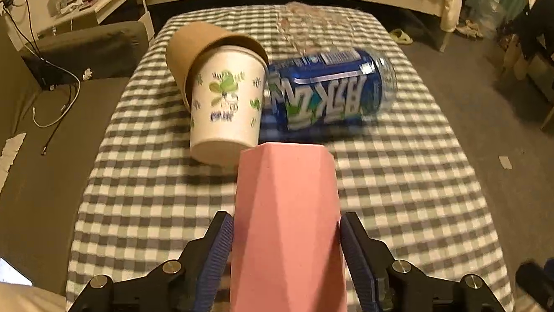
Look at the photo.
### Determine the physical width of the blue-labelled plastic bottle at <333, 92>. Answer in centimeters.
6.2 cm

